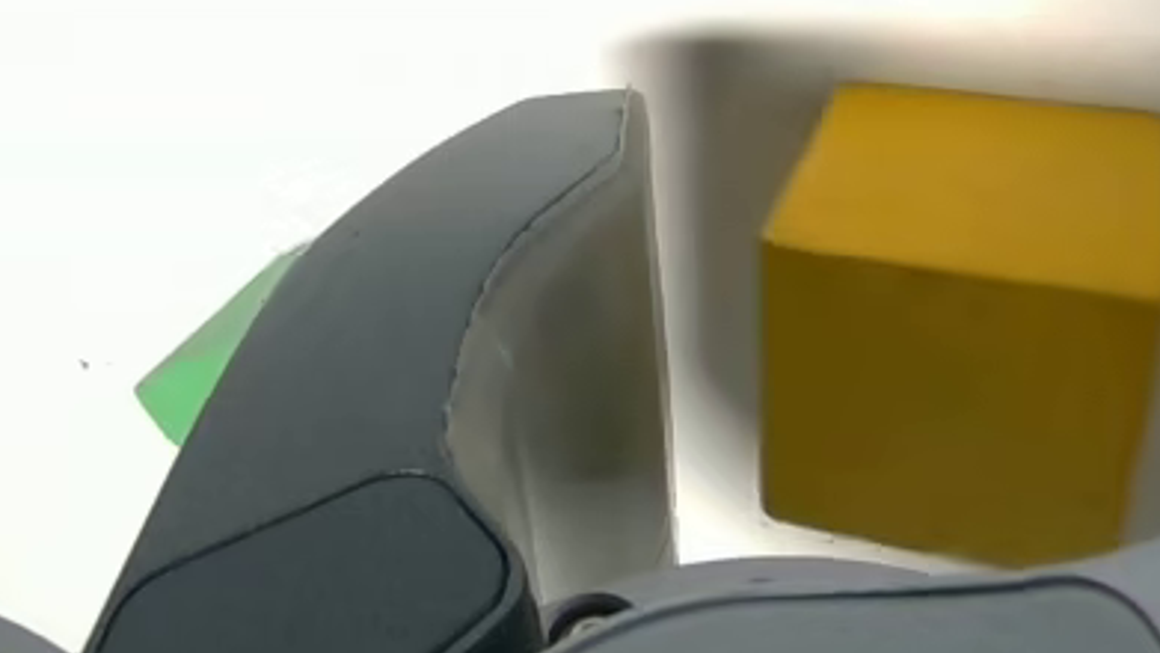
What is the maximum extent of the yellow cube at (971, 253)? Tell me briefly.
It's 5.3 cm long.
